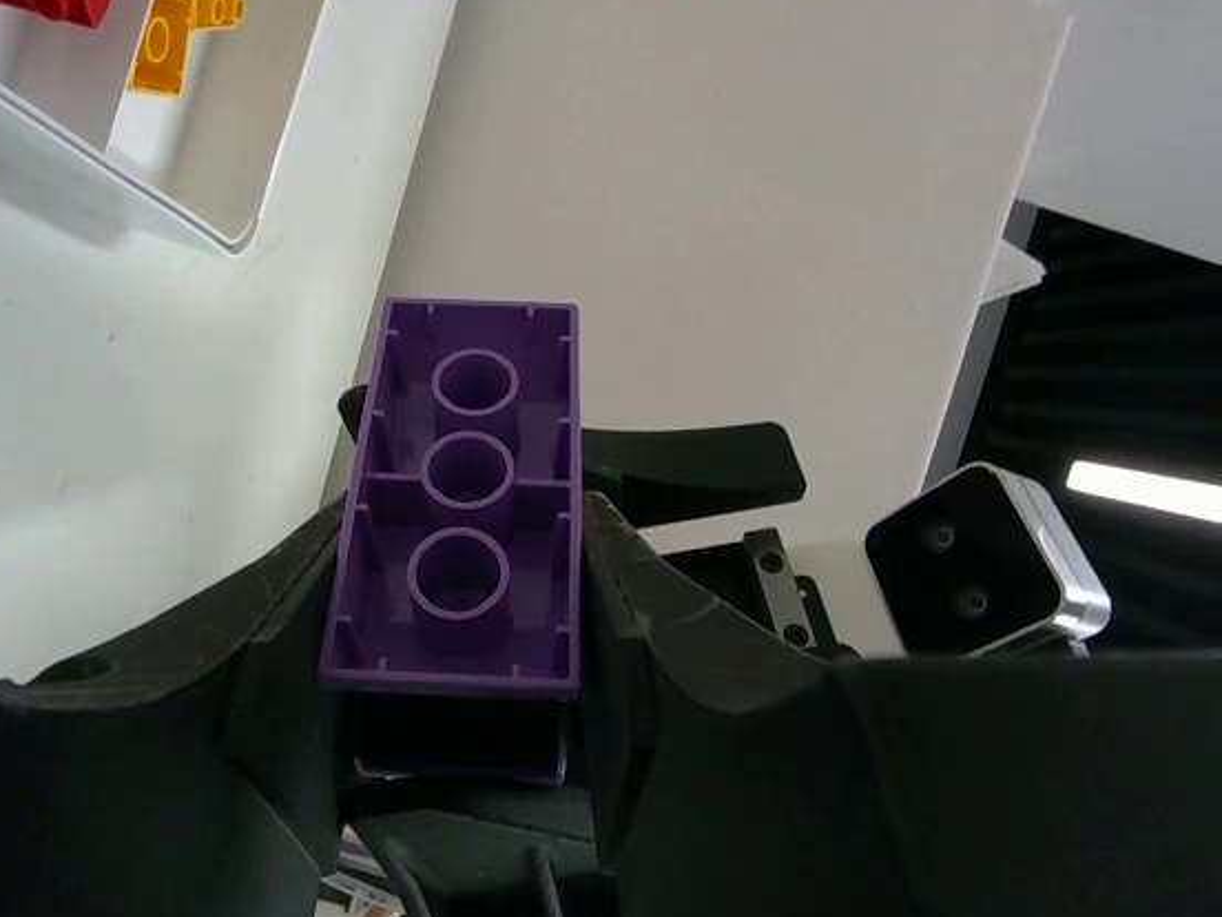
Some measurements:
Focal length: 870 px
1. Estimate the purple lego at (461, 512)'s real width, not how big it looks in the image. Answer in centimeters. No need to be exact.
3 cm
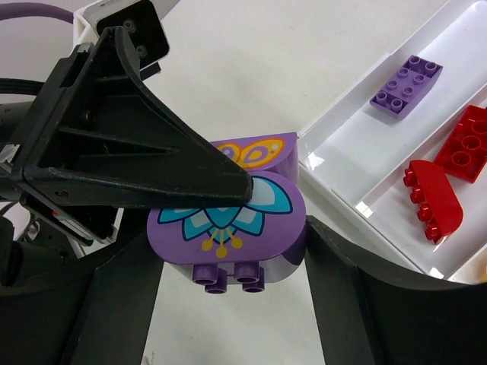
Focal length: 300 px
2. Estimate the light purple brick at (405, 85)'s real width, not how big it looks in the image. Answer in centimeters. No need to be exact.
3 cm
